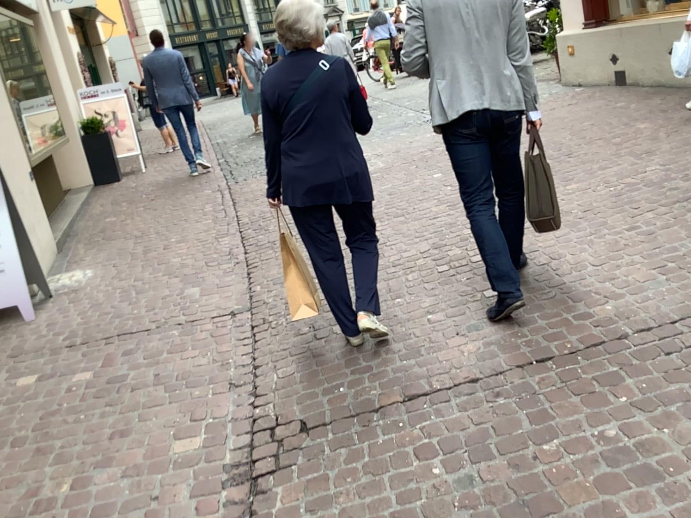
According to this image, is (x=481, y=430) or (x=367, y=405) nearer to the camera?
(x=481, y=430)

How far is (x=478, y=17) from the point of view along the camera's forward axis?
312 cm

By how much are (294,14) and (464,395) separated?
168 cm

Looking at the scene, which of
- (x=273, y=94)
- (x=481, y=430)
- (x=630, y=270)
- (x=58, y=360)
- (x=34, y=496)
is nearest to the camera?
(x=481, y=430)

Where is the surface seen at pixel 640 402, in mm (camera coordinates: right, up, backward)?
(1008, -490, -2479)

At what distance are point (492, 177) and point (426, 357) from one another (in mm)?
872

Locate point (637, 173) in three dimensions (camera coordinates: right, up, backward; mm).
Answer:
(1961, 572, -4848)

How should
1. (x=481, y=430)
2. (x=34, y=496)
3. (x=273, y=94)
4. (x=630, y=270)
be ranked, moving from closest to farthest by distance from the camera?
1. (x=481, y=430)
2. (x=34, y=496)
3. (x=273, y=94)
4. (x=630, y=270)

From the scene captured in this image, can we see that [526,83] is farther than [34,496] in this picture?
Yes

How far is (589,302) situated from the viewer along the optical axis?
3.28m

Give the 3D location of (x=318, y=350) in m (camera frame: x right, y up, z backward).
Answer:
(-0.13, -0.45, -3.60)

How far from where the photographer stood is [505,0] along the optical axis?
10.4 ft

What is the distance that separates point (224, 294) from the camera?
4729mm

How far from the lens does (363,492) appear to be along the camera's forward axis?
2449 millimetres

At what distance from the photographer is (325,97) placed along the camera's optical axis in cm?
307

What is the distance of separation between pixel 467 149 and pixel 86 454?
209 cm

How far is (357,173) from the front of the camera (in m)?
3.20

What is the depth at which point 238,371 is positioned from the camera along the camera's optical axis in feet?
11.8

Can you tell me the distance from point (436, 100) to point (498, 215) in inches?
23.4

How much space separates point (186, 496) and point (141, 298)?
248 centimetres

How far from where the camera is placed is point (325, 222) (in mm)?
3376

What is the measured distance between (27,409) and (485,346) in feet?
7.24

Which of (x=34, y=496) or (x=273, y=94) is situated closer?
(x=34, y=496)
